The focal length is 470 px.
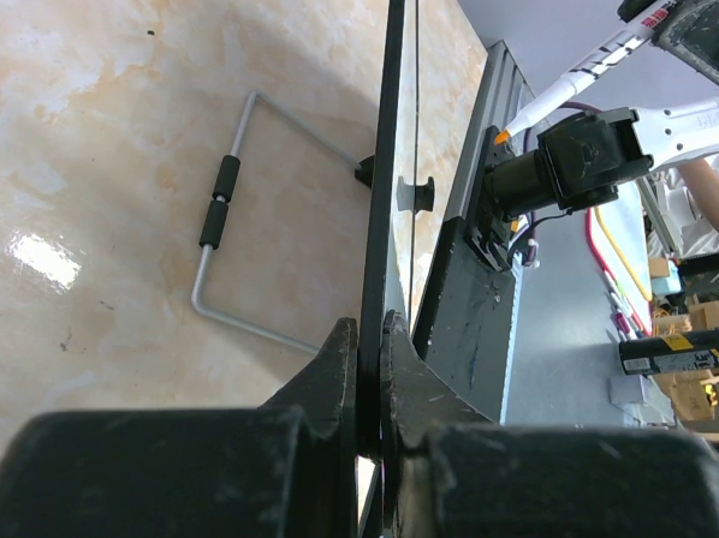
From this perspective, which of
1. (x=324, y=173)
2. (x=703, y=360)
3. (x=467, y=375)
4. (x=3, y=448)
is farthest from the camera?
(x=703, y=360)

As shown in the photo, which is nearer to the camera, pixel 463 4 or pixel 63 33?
pixel 63 33

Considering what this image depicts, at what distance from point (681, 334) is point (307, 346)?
0.654 metres

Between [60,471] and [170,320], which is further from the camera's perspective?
[170,320]

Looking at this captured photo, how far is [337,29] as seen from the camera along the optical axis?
0.389m

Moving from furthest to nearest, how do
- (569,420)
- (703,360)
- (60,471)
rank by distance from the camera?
(703,360) > (569,420) > (60,471)

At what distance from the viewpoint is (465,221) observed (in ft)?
1.558

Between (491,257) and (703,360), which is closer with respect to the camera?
(491,257)

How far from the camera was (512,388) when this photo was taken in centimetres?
46.3

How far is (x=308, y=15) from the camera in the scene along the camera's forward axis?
36.5cm

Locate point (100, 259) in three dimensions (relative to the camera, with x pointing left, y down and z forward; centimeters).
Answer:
(11.6, -0.4, 21.0)

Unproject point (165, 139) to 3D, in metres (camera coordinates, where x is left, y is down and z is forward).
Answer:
(0.102, -0.068, 0.247)

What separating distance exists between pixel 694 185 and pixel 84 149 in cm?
150.6

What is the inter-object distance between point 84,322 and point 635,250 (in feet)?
3.427

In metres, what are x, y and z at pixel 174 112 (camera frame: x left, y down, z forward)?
(0.101, -0.085, 0.256)

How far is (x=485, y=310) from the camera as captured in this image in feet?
1.493

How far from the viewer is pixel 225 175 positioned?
26.2 cm

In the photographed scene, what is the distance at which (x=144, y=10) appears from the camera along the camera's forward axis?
0.840 ft

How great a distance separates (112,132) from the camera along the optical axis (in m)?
0.227

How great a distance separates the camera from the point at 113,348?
0.674ft

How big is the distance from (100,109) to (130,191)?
1.63 inches

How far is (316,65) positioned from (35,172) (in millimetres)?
222

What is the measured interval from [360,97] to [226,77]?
134 mm
